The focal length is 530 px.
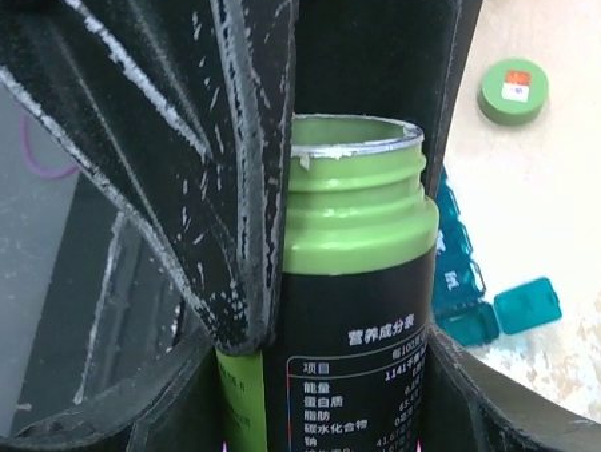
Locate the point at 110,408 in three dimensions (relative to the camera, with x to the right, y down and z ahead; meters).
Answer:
(-0.030, 0.029, 0.083)

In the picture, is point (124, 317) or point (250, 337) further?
point (124, 317)

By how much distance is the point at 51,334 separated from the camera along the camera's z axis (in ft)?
1.32

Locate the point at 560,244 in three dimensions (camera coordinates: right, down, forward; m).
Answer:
(0.185, 0.013, 0.363)

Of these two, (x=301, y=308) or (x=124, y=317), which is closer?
(x=301, y=308)

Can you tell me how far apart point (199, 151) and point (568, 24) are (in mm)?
441

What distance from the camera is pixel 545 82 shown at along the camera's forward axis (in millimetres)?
391

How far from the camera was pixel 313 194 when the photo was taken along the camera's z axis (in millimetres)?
90

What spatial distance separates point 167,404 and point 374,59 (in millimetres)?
77

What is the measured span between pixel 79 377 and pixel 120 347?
0.04 metres

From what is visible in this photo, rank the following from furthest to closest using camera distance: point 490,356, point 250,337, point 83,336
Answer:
point 83,336 > point 490,356 > point 250,337

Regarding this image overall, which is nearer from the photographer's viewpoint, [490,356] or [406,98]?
[406,98]

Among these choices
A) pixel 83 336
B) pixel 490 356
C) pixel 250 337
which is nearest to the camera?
pixel 250 337

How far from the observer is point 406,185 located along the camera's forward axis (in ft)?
0.32

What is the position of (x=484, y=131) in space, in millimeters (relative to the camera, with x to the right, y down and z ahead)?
(142, -73, 406)

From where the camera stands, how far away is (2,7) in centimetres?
9.1

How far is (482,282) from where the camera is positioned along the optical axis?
1.140ft

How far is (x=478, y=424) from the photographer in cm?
8.1

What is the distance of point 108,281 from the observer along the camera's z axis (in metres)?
0.41

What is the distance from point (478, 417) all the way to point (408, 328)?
0.02 m

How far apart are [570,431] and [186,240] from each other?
0.218 feet

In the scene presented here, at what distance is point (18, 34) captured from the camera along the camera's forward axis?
9.1 cm
